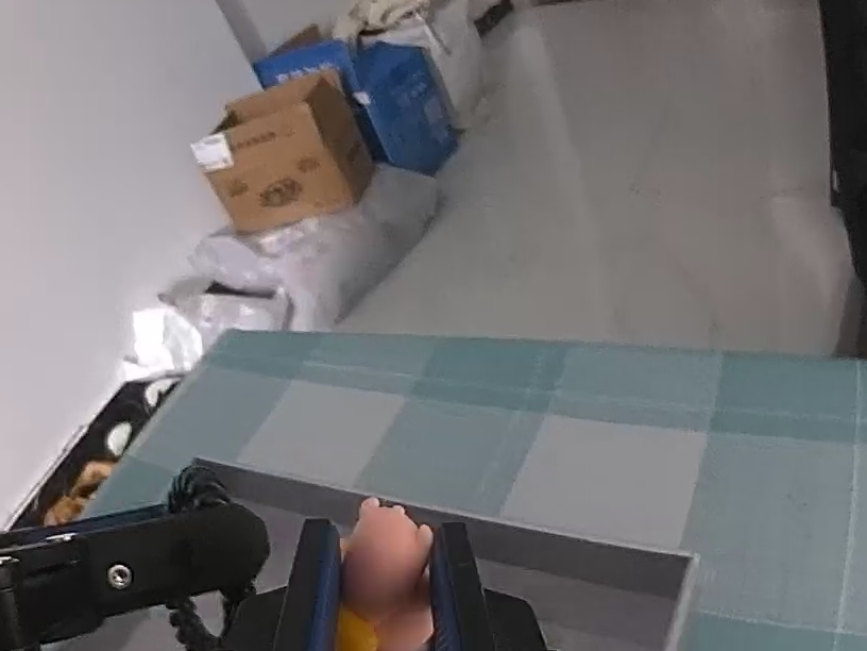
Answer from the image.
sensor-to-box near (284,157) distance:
1106 mm.
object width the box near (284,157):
290 mm.
